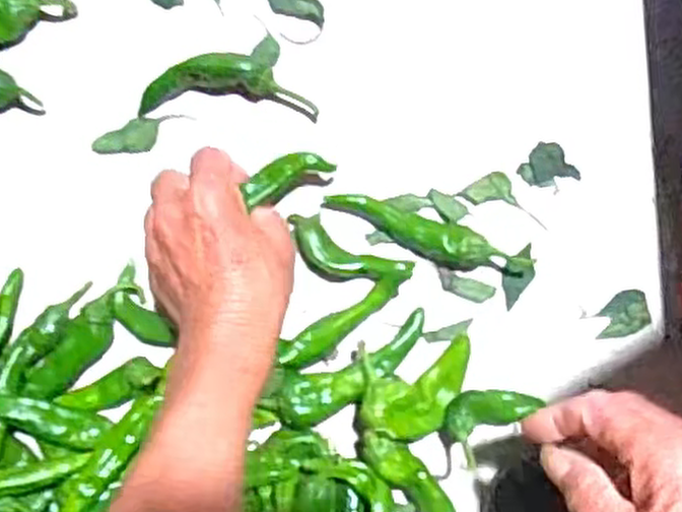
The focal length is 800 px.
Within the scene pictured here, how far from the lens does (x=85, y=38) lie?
534 mm

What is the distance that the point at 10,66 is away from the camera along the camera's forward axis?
538 mm

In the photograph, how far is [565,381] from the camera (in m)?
0.49

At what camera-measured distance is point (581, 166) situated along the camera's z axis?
0.50 meters

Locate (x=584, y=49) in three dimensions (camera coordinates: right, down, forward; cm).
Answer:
(15.6, -13.3, 51.0)

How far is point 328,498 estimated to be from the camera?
0.47 metres

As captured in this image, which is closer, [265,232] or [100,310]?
[265,232]

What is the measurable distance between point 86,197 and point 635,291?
0.36 m

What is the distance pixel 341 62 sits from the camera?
1.704ft

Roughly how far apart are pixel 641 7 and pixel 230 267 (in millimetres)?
312

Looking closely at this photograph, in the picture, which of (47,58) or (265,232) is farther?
(47,58)

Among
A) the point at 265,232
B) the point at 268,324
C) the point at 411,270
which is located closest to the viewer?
the point at 268,324

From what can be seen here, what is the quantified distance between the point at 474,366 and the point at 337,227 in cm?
12.2

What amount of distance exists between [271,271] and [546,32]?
25.2 centimetres

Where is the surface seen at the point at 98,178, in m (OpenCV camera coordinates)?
(-0.160, -0.051, 0.528)

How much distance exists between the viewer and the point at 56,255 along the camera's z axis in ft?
1.75

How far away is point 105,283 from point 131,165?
79 mm

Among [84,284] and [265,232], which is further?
[84,284]

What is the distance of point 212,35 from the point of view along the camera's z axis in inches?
20.46

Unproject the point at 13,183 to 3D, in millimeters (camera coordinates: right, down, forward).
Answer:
(-221, -49, 539)

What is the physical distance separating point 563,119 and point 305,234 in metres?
0.18

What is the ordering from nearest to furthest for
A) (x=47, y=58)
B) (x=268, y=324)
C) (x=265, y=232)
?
1. (x=268, y=324)
2. (x=265, y=232)
3. (x=47, y=58)

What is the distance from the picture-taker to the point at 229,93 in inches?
20.41
